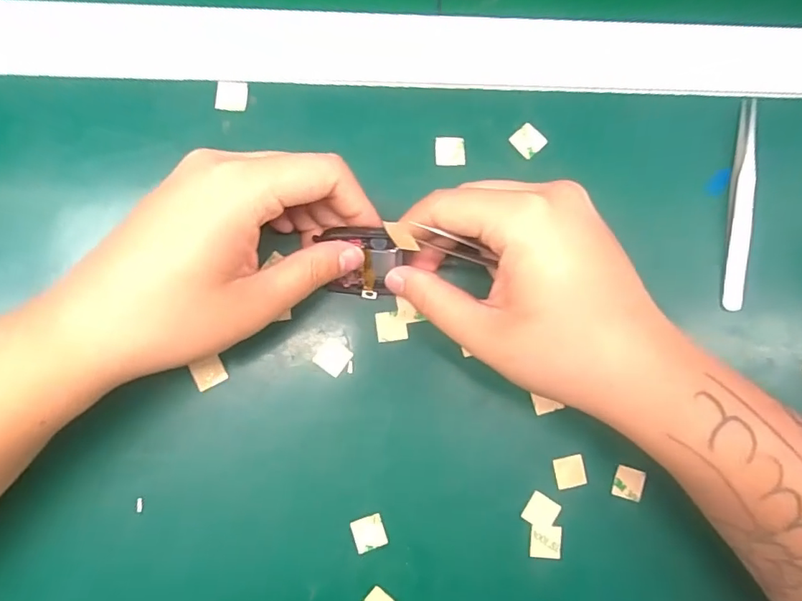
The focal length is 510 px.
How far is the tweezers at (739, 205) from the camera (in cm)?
28.1
